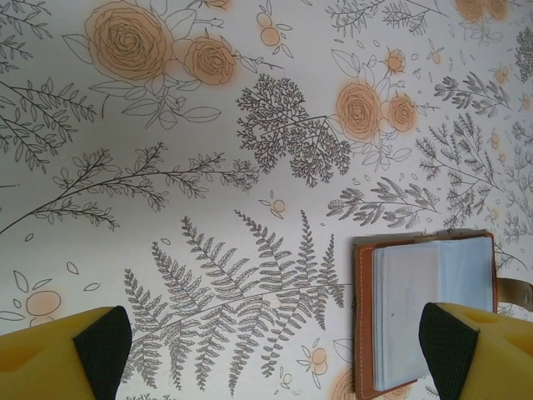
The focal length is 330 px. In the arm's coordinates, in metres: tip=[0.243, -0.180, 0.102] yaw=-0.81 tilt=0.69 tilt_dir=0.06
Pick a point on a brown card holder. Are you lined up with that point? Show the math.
Brown card holder: at (517, 292)
Spot straight below the gripper: (196, 274)
Error right in the picture ≈ 0.265 m
Error up in the picture ≈ -0.036 m
Picture right, in the arm's axes = (cos(yaw), sin(yaw)) = (cos(-0.81), sin(-0.81)) = (0.689, -0.724)
Picture up, in the arm's axes = (-sin(yaw), cos(yaw)) = (0.724, 0.689)
Move = error right × picture right + error up × picture up = 0.265 × (0.689, -0.724) + (-0.036) × (0.724, 0.689) = (0.157, -0.217) m
Goal = tip + move = (0.243, -0.180) + (0.157, -0.217) = (0.400, -0.397) m
Length of the move = √(0.157² + (-0.217)²) = 0.268 m
Lined up (within 0.02 m)? 0.268 ≥ 0.02, so no
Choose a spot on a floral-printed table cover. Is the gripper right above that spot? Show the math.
Floral-printed table cover: at (201, 154)
Spot straight below the gripper: (196, 274)
Error right in the picture ≈ 0.002 m
Error up in the picture ≈ 0.064 m
Picture right, in the arm's axes = (cos(yaw), sin(yaw)) = (cos(-0.81), sin(-0.81)) = (0.689, -0.724)
Picture up, in the arm's axes = (-sin(yaw), cos(yaw)) = (0.724, 0.689)
Move = error right × picture right + error up × picture up = 0.002 × (0.689, -0.724) + 0.064 × (0.724, 0.689) = (0.048, 0.043) m
Goal = tip + move = (0.243, -0.180) + (0.048, 0.043) = (0.291, -0.137) m
Length of the move = √(0.048² + 0.043²) = 0.064 m
Lined up (within 0.02 m)? 0.064 ≥ 0.02, so no
